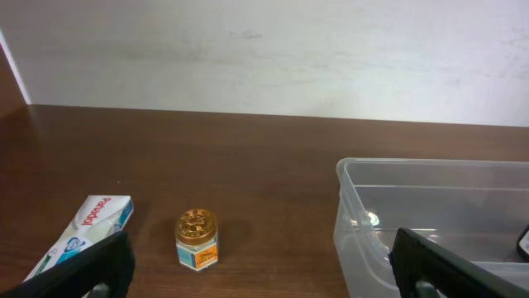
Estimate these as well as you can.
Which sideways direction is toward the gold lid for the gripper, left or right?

Left

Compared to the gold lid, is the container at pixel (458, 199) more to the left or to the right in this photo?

Right

